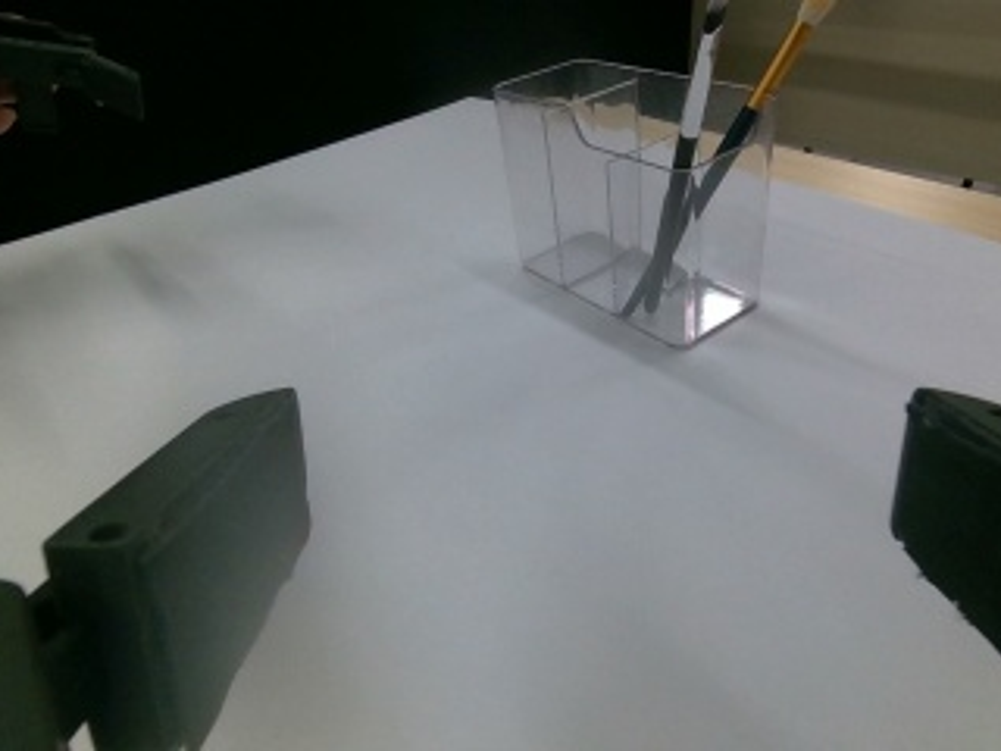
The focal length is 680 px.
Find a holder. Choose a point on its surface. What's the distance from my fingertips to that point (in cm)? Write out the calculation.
Where the fingertips would meet: at (593, 414), depth ≈ 11.2 cm
Holder: at (636, 201), depth ≈ 28.2 cm
Forward = object depth - fingertip depth = 28.2 - 11.2 = 17.0 cm
Right of the fingertips ≈ 3.1 cm
Down from the fingertips ≈ -7.8 cm
Total distance = sqrt(forward^2 + right^2 + down^2) = sqrt(17.0^2 + 3.1^2 + (-7.8)^2) = 19.0 cm
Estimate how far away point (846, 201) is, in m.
0.406
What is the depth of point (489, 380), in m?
0.309
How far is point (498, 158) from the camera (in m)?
0.543
